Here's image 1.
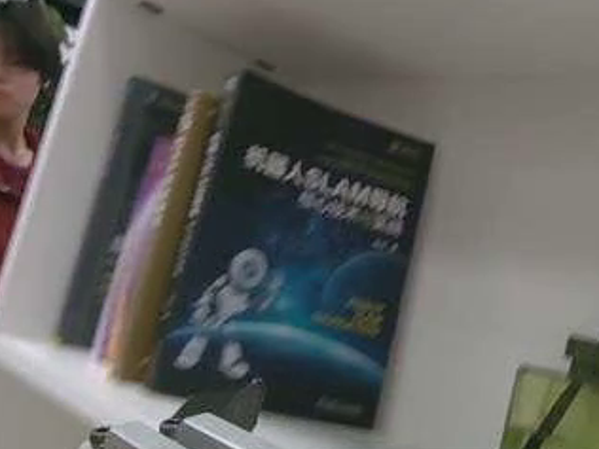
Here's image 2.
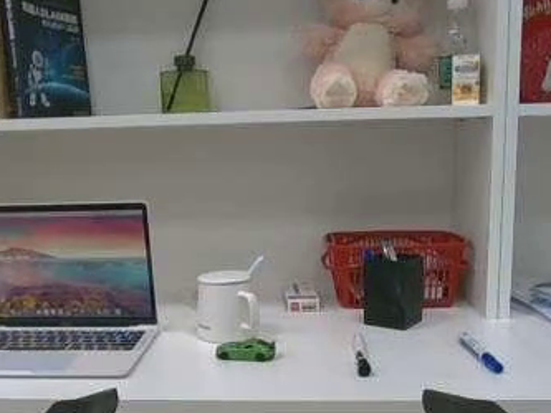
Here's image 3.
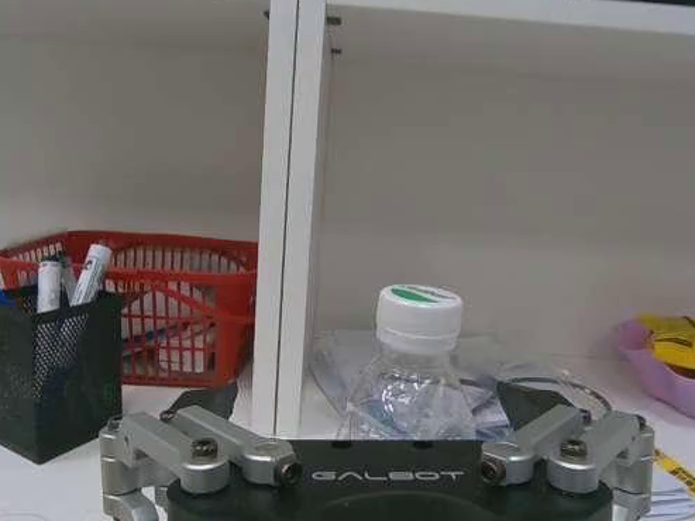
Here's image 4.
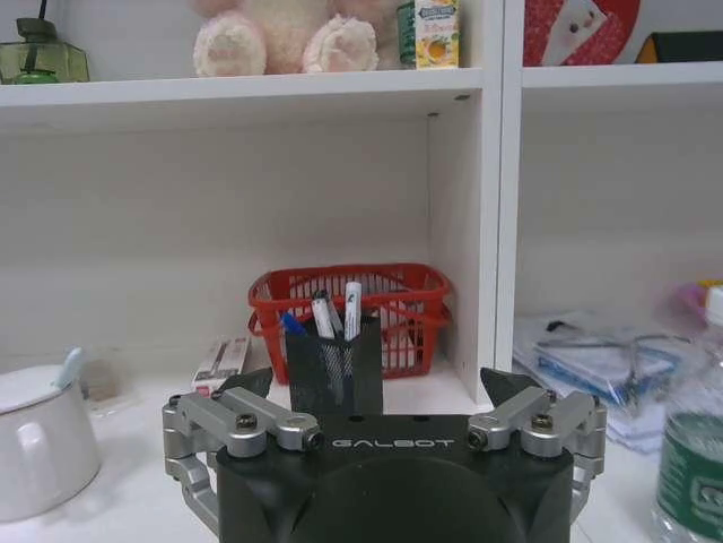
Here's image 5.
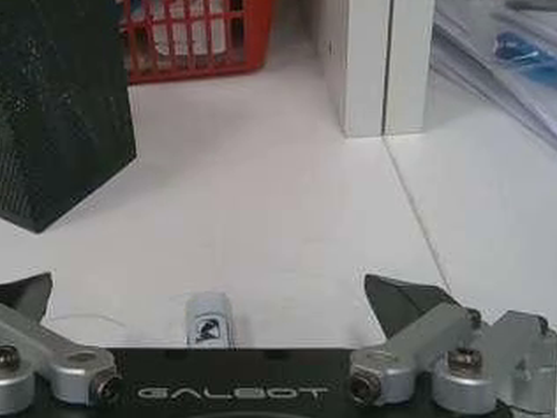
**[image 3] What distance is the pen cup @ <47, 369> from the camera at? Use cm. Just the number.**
37.5

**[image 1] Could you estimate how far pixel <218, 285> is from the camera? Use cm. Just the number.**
58.6

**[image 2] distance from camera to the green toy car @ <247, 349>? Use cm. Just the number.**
87.5

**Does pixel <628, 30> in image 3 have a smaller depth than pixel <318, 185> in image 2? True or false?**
true

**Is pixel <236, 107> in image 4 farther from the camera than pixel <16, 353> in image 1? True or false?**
false

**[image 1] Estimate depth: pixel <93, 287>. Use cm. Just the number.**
72.1

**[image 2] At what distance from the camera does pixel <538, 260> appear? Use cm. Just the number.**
129.7

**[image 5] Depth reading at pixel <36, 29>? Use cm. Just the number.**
25.7

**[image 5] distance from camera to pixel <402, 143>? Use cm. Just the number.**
34.8

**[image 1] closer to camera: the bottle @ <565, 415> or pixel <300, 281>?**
bottle @ <565, 415>

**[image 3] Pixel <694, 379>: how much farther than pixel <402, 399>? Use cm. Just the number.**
30.6

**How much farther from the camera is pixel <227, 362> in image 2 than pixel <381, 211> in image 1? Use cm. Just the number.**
22.8

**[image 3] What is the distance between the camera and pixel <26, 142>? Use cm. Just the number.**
62.5

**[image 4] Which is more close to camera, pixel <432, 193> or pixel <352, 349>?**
pixel <352, 349>

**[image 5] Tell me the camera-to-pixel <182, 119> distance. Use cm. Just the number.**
37.1

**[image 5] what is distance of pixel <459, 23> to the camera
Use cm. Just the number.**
40.0

